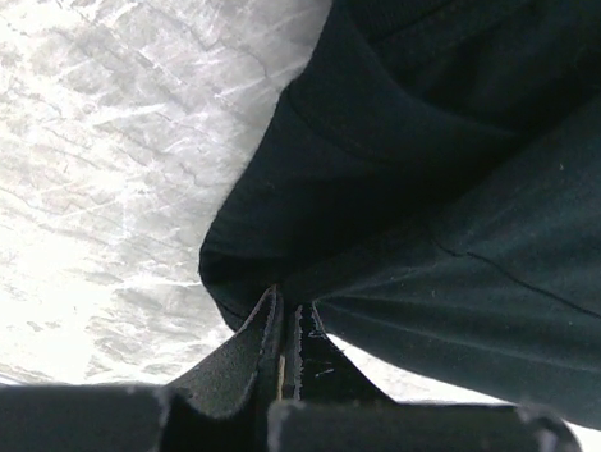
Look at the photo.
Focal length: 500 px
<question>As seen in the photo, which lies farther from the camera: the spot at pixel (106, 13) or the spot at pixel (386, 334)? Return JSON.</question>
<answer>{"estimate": "spot at pixel (386, 334)"}</answer>
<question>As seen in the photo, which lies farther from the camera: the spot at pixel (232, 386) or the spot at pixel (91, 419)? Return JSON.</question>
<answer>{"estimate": "spot at pixel (232, 386)"}</answer>
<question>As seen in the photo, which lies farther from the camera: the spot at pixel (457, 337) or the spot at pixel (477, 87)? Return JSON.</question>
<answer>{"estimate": "spot at pixel (457, 337)"}</answer>
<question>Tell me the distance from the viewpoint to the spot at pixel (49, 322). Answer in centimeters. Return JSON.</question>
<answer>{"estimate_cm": 20.2}</answer>
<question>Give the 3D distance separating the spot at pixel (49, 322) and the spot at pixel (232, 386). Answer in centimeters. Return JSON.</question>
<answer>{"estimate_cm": 15.3}</answer>
